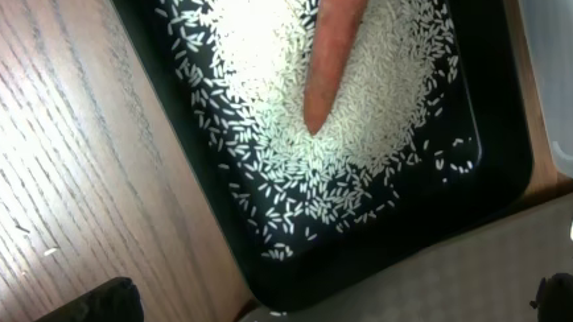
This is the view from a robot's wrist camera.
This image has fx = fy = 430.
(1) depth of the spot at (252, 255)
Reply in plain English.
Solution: 27.4 cm or so.
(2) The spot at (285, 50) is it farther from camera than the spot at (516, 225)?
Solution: no
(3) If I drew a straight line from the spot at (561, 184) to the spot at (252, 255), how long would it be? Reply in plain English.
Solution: It's about 24.1 cm.
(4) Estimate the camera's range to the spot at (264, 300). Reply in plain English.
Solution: Approximately 27.1 cm.
